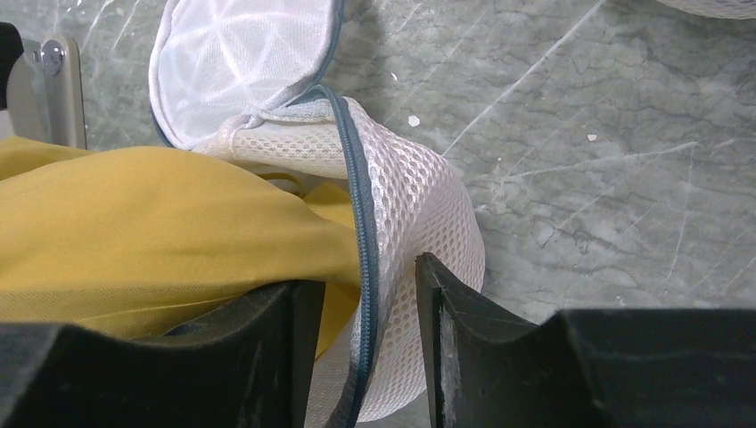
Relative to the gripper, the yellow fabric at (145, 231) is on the left.
